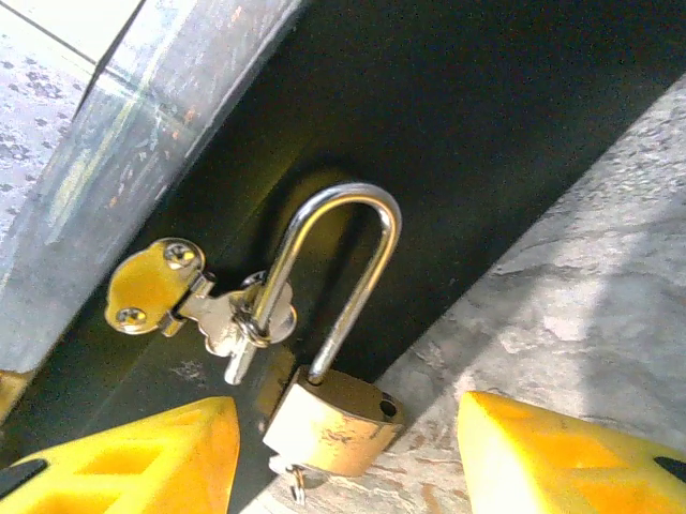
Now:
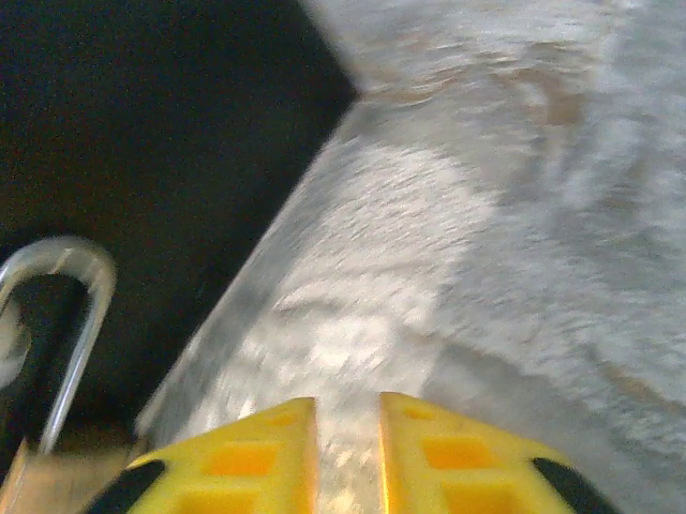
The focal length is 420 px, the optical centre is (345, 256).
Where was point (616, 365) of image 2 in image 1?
out of view
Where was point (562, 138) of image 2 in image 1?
out of view
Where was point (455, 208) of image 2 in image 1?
out of view
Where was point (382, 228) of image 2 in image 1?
[627, 183]
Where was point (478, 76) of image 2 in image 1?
out of view
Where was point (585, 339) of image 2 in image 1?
out of view
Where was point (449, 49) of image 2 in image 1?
out of view
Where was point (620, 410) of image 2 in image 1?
out of view
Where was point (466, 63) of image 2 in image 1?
out of view
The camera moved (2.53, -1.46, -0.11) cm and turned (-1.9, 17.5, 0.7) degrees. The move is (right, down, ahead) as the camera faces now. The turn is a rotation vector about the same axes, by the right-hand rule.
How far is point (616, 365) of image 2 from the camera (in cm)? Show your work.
Same point in image 1: out of view, so can't triangulate
Depth ≈ 8.4 cm
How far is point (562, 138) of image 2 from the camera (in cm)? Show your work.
Same point in image 1: out of view, so can't triangulate
Depth ≈ 10.5 cm
